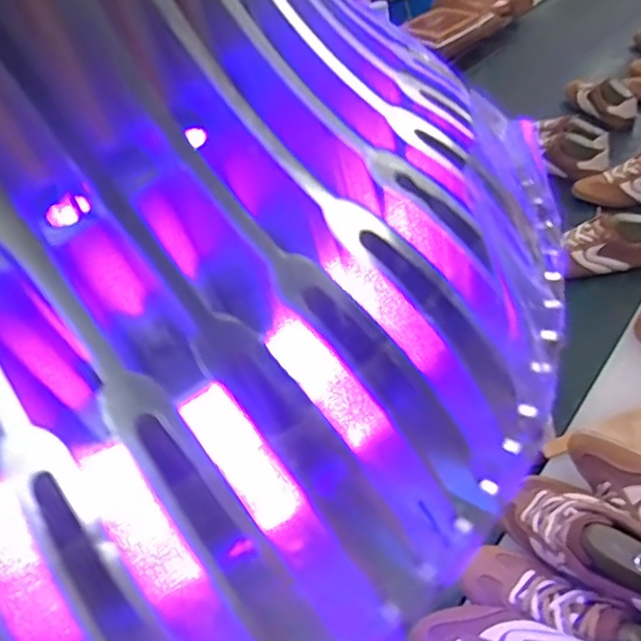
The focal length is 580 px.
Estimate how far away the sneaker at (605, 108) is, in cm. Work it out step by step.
Opposite edges: (568, 84), (634, 123)
True size across the view ≈ 19.7 cm
Size in the image = √((634 - 568)² + (123 - 84)²) = 77 px
Depth = focal length · true size / size in the image = 580 · 19.7 / 77 = 148.4 cm
